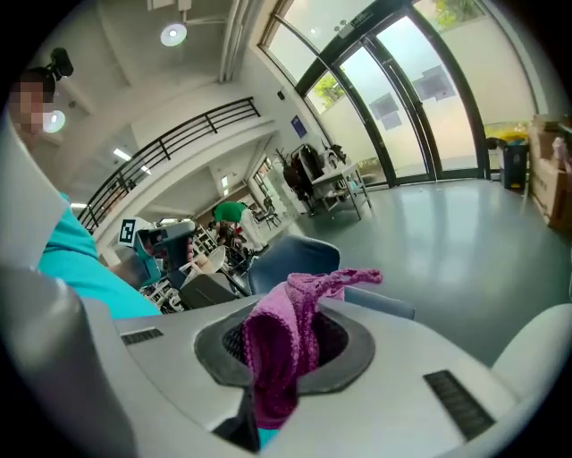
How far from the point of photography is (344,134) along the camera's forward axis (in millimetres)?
2294

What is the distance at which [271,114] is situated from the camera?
2919 mm

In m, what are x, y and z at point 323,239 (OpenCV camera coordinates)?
(0.573, 0.184, 2.099)

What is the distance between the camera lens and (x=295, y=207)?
13.973 ft

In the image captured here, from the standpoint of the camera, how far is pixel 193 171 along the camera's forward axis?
2518mm

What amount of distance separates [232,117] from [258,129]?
2.803 feet

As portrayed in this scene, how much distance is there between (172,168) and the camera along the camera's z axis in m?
2.221

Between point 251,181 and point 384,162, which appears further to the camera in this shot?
point 251,181

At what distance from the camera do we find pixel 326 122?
7.905 feet

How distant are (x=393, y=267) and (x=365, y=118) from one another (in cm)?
239.0

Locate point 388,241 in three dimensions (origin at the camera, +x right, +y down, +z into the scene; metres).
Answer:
(1.112, 0.147, 1.288)

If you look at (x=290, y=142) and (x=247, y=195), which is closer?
(x=290, y=142)

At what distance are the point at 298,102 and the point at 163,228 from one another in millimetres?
3429

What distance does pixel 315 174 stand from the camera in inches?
110.12

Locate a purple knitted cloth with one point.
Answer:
[284,344]

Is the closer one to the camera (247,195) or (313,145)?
(313,145)

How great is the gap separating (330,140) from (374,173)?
120.7 cm

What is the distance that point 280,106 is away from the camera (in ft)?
8.456
